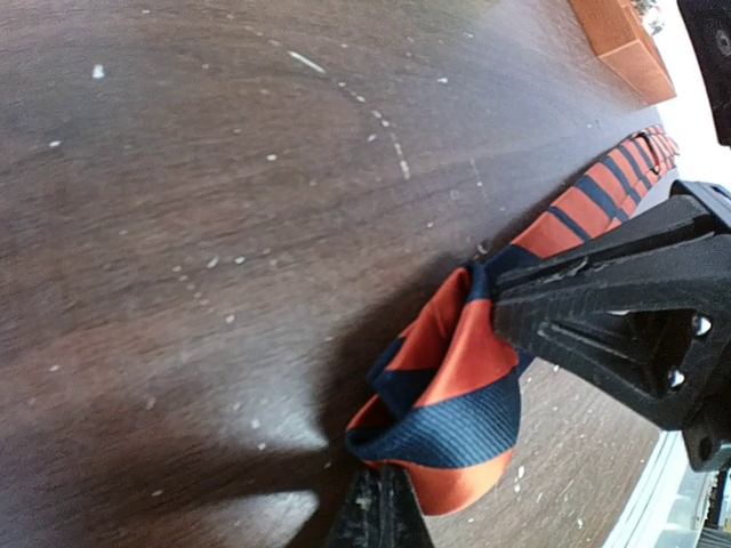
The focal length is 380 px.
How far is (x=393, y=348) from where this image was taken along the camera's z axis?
0.332ft

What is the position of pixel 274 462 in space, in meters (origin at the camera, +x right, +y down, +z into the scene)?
(-0.024, 0.042, 0.083)

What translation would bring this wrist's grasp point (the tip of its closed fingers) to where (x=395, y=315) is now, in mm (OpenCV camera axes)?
(5, -44, 15)

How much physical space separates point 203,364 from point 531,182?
0.155m

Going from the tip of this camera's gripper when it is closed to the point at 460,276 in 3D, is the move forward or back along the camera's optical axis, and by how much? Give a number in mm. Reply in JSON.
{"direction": "forward", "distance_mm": 22}

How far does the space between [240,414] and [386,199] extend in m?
0.072

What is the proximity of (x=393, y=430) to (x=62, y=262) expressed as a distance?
8.3 centimetres

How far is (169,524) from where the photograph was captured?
66 mm

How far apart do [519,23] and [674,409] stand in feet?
0.760

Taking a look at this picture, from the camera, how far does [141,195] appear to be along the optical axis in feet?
0.238

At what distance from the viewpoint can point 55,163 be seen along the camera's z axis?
0.061 metres

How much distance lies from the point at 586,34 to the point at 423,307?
37.5cm

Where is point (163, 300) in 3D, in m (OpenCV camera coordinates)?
(-0.045, 0.003, 0.074)

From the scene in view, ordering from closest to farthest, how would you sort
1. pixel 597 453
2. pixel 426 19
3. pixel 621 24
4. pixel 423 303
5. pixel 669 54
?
pixel 423 303
pixel 426 19
pixel 597 453
pixel 621 24
pixel 669 54

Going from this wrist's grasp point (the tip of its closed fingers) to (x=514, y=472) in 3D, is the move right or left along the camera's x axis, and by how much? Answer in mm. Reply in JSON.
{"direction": "right", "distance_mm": 54}

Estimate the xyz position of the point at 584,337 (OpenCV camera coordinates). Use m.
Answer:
(0.065, 0.016, 0.108)

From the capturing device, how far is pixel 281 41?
0.319 feet

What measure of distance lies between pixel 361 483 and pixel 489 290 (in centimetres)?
6.9

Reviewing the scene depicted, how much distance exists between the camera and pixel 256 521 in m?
0.077

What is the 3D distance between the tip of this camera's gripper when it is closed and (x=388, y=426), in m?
0.016

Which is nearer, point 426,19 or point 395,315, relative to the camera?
point 395,315

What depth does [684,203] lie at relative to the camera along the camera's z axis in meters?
0.097

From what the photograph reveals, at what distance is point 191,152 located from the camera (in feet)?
0.263

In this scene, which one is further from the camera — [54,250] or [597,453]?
[597,453]

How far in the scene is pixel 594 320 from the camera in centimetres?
11.1

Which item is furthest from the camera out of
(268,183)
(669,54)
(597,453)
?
(669,54)
